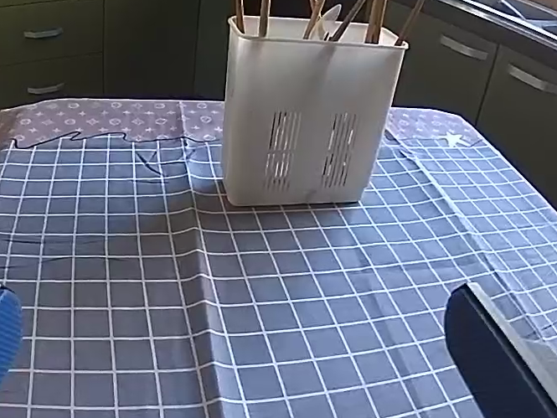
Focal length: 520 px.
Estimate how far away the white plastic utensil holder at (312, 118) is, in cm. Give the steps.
Actual size ≈ 14.3 cm
Edges: (223, 112), (391, 105)
Size in the image = √((391 − 223)² + (112 − 105)²) = 168 px
Depth = focal length × actual size ÷ size in the image = 520 × 14.3 ÷ 168 = 44.3 cm
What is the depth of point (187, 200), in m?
0.46
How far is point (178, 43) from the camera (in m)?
2.07
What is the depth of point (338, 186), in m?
0.46
